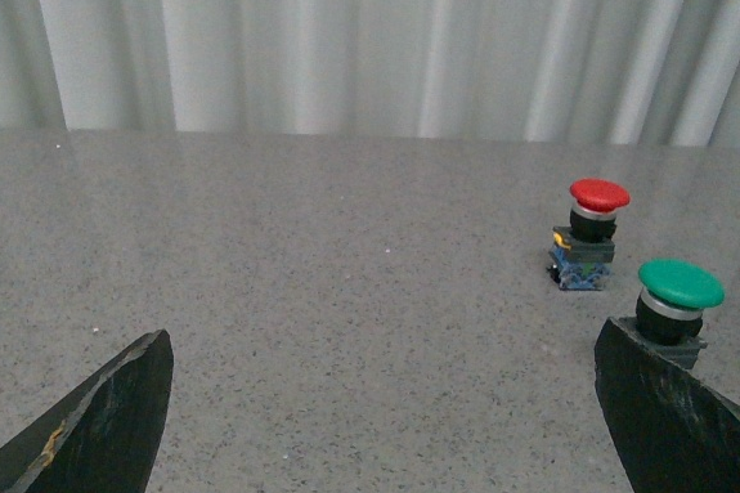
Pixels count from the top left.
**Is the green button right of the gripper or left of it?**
Right

